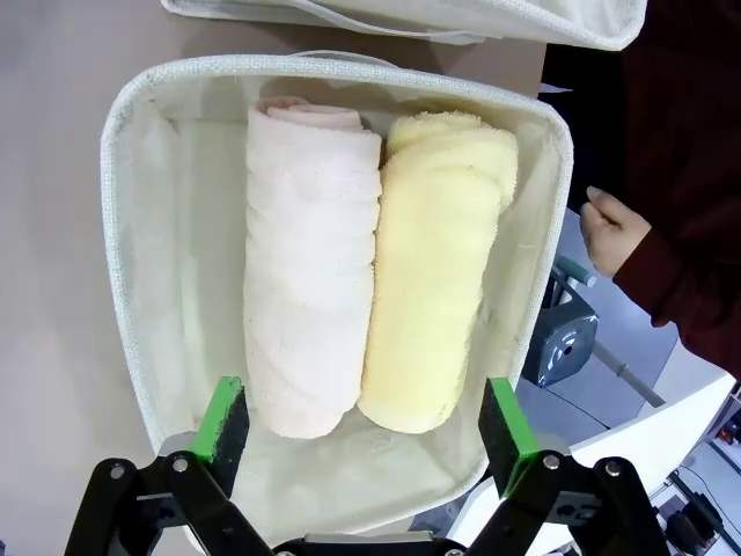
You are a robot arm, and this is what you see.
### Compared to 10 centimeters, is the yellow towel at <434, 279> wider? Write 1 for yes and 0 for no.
0

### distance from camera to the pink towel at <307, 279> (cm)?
21.7 centimeters.

